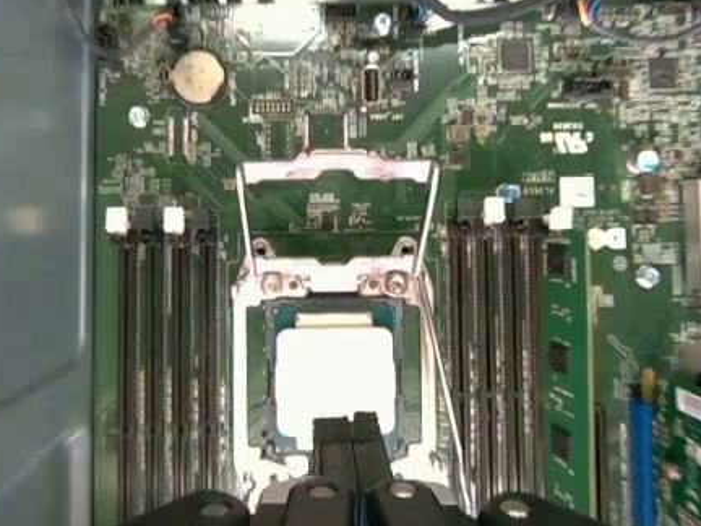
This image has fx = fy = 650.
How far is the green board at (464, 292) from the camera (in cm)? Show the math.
Actual span ≈ 17.7 cm
Edges: (464, 31), (464, 499)
Apparent span = 499 − 31 = 468 px
Distance from the camera = focal length × actual span ÷ apparent span = 650 × 17.7 ÷ 468 = 24.6 cm
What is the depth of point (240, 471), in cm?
23.7
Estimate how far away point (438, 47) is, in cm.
25.1
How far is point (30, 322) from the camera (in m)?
0.193
